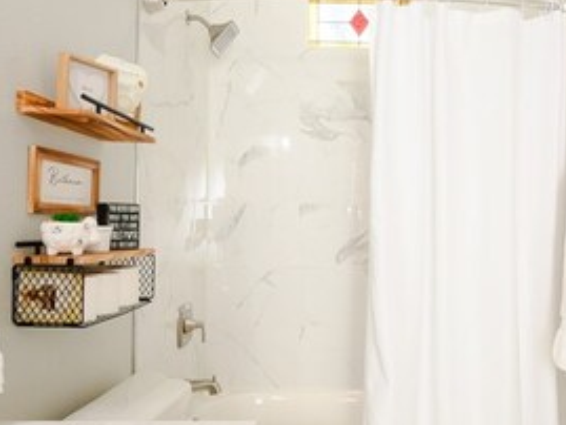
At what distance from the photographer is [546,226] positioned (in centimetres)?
153

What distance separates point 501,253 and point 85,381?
48.0 inches

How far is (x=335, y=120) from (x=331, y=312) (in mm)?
884

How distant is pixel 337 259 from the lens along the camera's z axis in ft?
7.92

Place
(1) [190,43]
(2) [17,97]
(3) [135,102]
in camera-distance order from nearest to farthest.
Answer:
(2) [17,97]
(3) [135,102]
(1) [190,43]

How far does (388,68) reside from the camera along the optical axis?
1.62 metres

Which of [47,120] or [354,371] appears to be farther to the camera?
[354,371]

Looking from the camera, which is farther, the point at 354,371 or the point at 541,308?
the point at 354,371

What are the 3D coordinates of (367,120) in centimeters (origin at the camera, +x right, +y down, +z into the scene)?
(41, -42, 241)

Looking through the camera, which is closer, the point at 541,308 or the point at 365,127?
the point at 541,308

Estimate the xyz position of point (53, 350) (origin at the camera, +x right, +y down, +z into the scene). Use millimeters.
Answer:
(-520, 327, 1337)

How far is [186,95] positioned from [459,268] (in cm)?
126

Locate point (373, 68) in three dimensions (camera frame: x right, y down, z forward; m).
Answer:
(0.30, -0.45, 1.64)

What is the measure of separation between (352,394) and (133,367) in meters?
1.04

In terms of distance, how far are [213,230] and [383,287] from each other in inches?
43.7

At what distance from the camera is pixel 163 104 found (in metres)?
1.92

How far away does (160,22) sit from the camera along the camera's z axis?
1.91 metres

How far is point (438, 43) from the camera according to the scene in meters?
1.60

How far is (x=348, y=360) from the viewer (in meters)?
2.38

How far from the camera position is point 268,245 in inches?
96.8

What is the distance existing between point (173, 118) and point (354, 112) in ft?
2.75

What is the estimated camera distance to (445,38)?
1.61 m

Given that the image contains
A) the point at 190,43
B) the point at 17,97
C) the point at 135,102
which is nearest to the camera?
the point at 17,97
